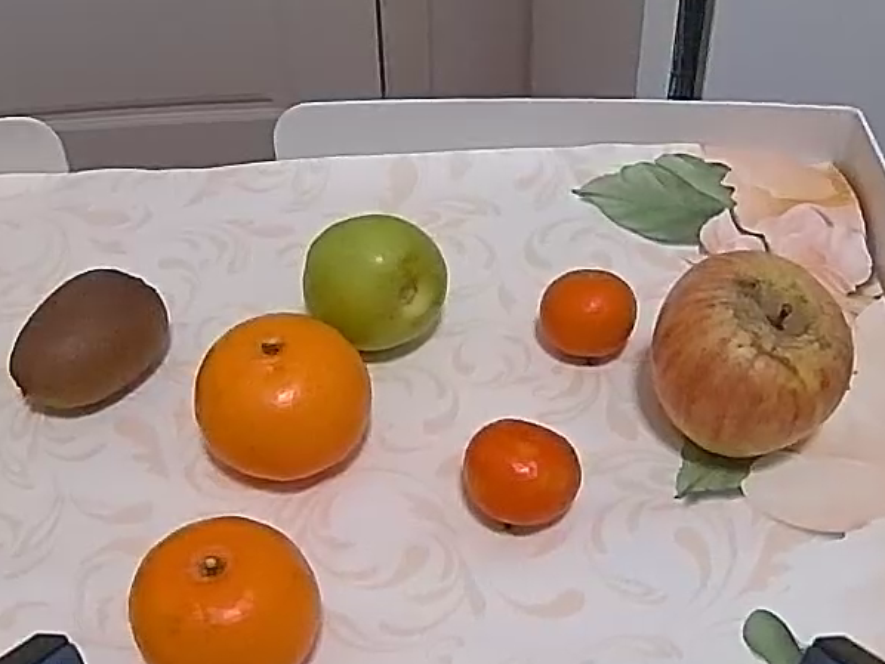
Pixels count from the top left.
**Question:** Width of the large reddish-yellow apple please. In cm, please.
**Answer:** 7.2 centimeters

**Question:** Measure the width of the kiwi from the image. In cm, please.
**Answer:** 6.3 centimeters

